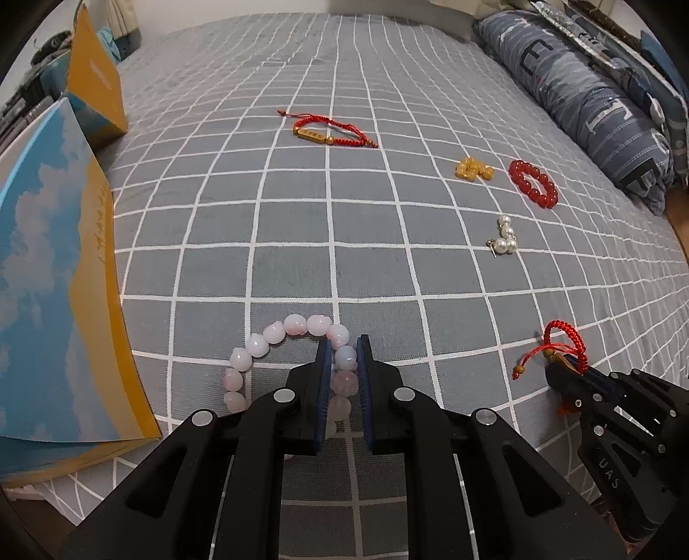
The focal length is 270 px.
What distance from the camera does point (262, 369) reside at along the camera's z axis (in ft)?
0.416

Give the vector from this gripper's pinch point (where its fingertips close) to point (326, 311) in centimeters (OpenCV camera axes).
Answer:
(-0.8, -1.9, 1.3)

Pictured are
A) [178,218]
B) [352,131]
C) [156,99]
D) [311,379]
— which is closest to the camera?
[311,379]

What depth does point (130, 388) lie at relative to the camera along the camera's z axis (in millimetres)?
103

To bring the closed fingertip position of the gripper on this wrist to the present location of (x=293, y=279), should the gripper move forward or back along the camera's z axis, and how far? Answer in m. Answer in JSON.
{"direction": "forward", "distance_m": 0.019}

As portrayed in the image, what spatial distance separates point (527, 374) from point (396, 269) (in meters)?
0.112

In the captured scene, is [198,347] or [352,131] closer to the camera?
[198,347]

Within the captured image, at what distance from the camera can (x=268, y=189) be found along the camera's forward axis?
0.180 m

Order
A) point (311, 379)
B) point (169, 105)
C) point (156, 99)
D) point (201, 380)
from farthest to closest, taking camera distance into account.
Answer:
1. point (156, 99)
2. point (169, 105)
3. point (201, 380)
4. point (311, 379)

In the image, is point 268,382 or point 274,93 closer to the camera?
point 268,382

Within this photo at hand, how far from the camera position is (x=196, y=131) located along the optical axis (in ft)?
0.730

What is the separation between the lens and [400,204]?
0.603 feet

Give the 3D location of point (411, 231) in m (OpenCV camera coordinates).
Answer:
(0.047, -0.035, 0.173)

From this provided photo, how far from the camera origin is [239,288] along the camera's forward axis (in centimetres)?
14.4

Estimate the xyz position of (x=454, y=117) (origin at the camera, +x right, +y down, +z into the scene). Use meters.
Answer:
(0.156, -0.231, 0.293)

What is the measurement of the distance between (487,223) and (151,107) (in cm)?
50.6

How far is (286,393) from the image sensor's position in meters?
0.078

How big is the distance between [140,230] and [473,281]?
0.800ft

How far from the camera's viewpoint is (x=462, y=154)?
0.776ft

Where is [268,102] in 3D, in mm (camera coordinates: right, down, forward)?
(-91, -223, 264)

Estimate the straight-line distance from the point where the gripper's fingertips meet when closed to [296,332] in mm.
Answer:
25

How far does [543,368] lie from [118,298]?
291 millimetres

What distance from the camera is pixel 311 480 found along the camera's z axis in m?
0.099

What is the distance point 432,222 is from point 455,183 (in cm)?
6.1

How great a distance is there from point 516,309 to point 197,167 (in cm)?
27.6

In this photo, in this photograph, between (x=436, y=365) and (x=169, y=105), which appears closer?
(x=436, y=365)

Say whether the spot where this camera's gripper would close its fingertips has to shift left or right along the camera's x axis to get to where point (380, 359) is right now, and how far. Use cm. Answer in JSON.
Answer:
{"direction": "right", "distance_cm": 2.0}
